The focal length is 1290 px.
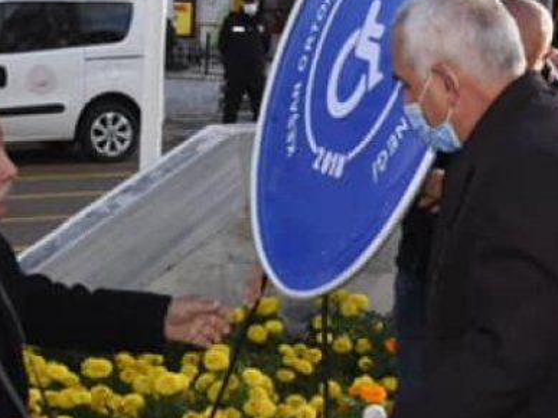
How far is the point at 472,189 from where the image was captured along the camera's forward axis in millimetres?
2593

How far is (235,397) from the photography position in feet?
16.5

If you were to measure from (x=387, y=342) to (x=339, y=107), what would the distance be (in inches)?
110

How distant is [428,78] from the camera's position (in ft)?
8.76

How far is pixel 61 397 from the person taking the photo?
16.0ft

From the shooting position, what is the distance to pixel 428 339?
2.77 metres

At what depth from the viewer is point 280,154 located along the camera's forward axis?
3.29m

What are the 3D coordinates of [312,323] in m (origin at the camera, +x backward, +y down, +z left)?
(-6.01, 0.54, -0.16)

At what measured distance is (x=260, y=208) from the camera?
3269mm

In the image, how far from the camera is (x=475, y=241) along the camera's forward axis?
2.55m

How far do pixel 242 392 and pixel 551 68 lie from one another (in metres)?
1.73

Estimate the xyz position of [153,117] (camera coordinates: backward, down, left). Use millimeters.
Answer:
(-7194, -501, 690)

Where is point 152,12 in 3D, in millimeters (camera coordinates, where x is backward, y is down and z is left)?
(-7071, -1057, 682)

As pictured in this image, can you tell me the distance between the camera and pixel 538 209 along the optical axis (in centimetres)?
248
